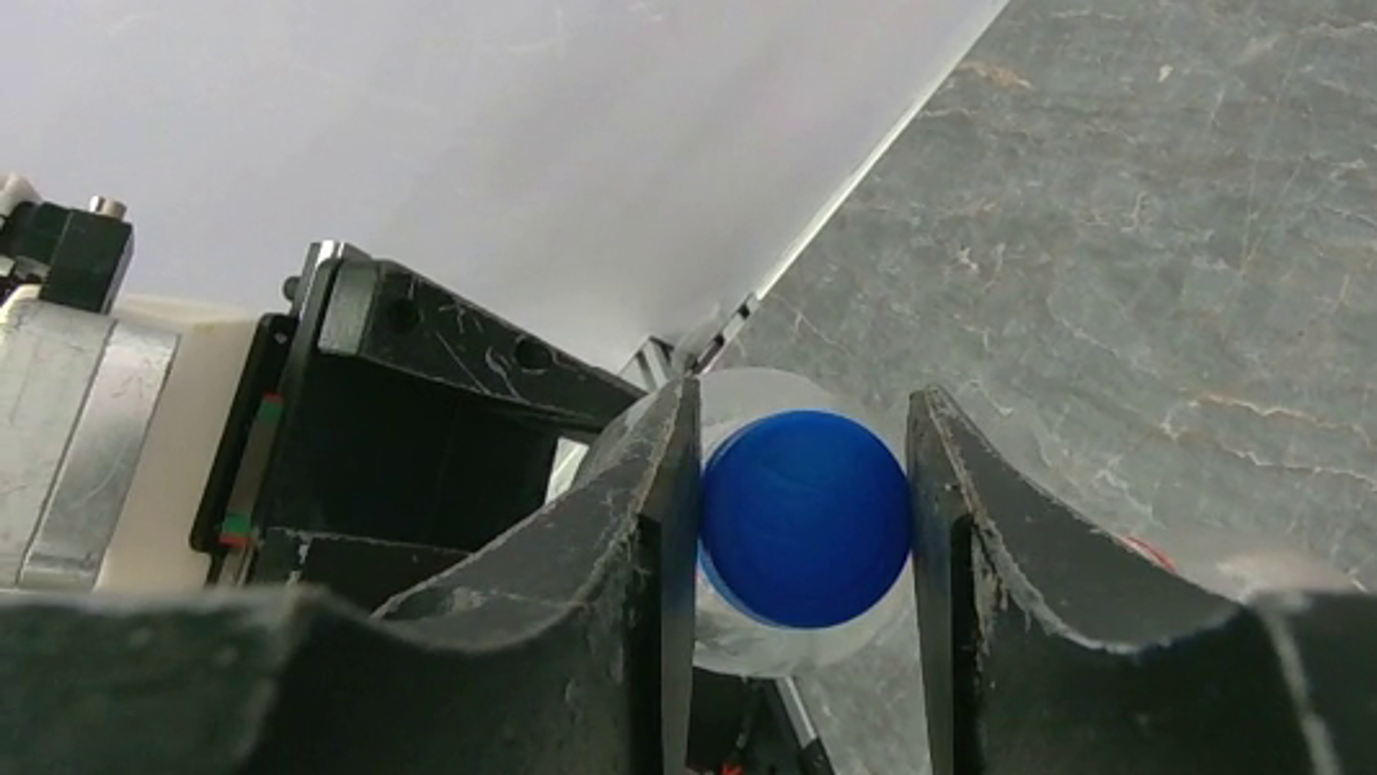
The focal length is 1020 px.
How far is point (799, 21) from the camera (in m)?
0.70
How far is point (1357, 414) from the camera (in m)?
0.40
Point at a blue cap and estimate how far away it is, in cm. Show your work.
Pixel: (807, 517)
Edge pixels: (806, 412), (806, 626)
Apparent span = 626 - 412 = 214 px
Physical span: about 2.9 cm
Depth = focal length * physical span / apparent span = 1020 * 2.9 / 214 = 13.8 cm
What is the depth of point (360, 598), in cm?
19.9
